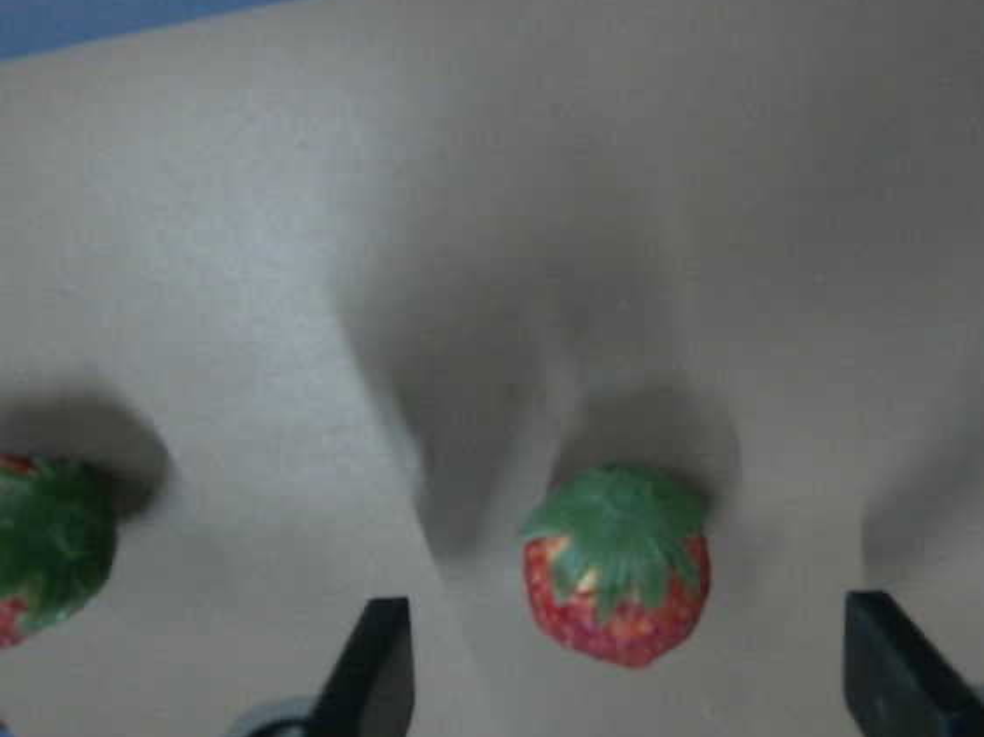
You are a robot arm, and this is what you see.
> Test: the strawberry at <617, 550> width greater than 70 mm? Return a boolean.
False
